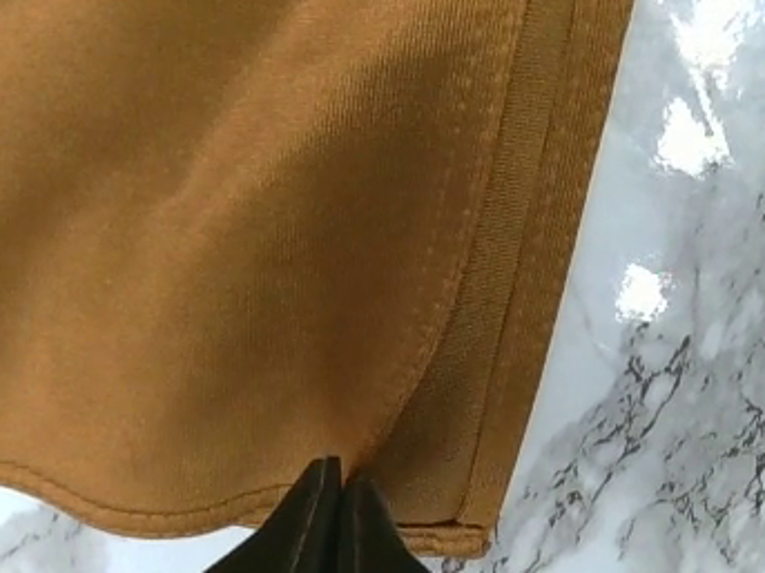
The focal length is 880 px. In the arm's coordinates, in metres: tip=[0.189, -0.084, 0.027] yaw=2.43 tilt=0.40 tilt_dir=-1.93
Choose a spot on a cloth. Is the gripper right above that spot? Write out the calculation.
Cloth: pixel (119, 181)
Going straight down, the gripper lands at: (351, 457)
Offset right in the picture ≈ -0.036 m
Offset up in the picture ≈ 0.049 m
Picture right, in the arm's axes = (cos(yaw), sin(yaw)) = (cos(2.43), sin(2.43)) = (-0.757, 0.653)
Picture up, in the arm's axes = (-sin(yaw), cos(yaw)) = (-0.653, -0.757)
Move = offset right × picture right + offset up × picture up = -0.036 × (-0.757, 0.653) + 0.049 × (-0.653, -0.757) = (-0.005, -0.061) m
New position = tip + move = (0.189, -0.084) + (-0.005, -0.061) = (0.184, -0.145) m
Length of the move = √((-0.005)² + (-0.061)²) = 0.061 m
Lined up (within 0.02 m)? 0.061 ≥ 0.02, so no
